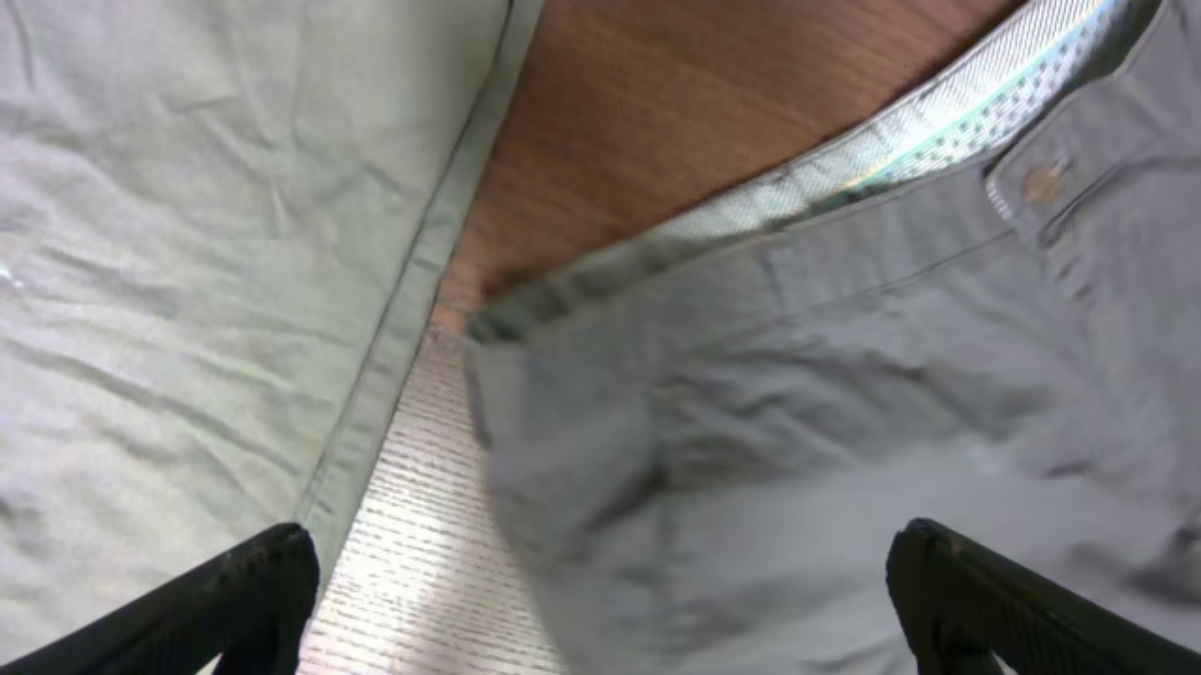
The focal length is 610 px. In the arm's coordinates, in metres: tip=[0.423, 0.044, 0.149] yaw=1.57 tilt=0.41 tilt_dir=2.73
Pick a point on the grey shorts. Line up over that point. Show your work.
Grey shorts: pixel (781, 385)
Going straight down, the gripper lands at: (539, 388)
Offset right in the image ≈ 0.105 m
Offset up in the image ≈ -0.001 m
Image right, in the arm's axes = (cos(yaw), sin(yaw)) = (cos(1.57), sin(1.57)) = (0.001, 1.000)
Image up, in the arm's axes = (-sin(yaw), cos(yaw)) = (-1.000, 0.001)
Move = offset right × image right + offset up × image up = 0.105 × (0.001, 1.000) + (-0.001) × (-1.000, 0.001) = (0.001, 0.105) m
Target = tip + move = (0.423, 0.044) + (0.001, 0.105) = (0.424, 0.149) m
Length of the move = √(0.001² + 0.105²) = 0.105 m
Lined up before the move (within 0.02 m)? 0.105 ≥ 0.02, so no
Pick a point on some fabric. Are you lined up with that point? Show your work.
Fabric: pixel (231, 132)
Going straight down, the gripper lands at: (539, 388)
Offset right in the image ≈ -0.109 m
Offset up in the image ≈ 0.096 m
Image right, in the arm's axes = (cos(yaw), sin(yaw)) = (cos(1.57), sin(1.57)) = (0.001, 1.000)
Image up, in the arm's axes = (-sin(yaw), cos(yaw)) = (-1.000, 0.001)
Move = offset right × image right + offset up × image up = -0.109 × (0.001, 1.000) + 0.096 × (-1.000, 0.001) = (-0.096, -0.109) m
Target = tip + move = (0.423, 0.044) + (-0.096, -0.109) = (0.327, -0.065) m
Length of the move = √((-0.096)² + (-0.109)²) = 0.145 m
Lined up (within 0.02 m)? 0.145 ≥ 0.02, so no
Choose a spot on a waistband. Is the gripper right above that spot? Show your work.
Waistband: pixel (560, 355)
Going straight down, the gripper lands at: (539, 388)
Offset right in the image ≈ 0.008 m
Offset up in the image ≈ 0.014 m
Image right, in the arm's axes = (cos(yaw), sin(yaw)) = (cos(1.57), sin(1.57)) = (0.001, 1.000)
Image up, in the arm's axes = (-sin(yaw), cos(yaw)) = (-1.000, 0.001)
Move = offset right × image right + offset up × image up = 0.008 × (0.001, 1.000) + 0.014 × (-1.000, 0.001) = (-0.014, 0.008) m
Target = tip + move = (0.423, 0.044) + (-0.014, 0.008) = (0.409, 0.052) m
Length of the move = √((-0.014)² + 0.008²) = 0.016 m
Lined up (within 0.02 m)? 0.016 < 0.02, so yes
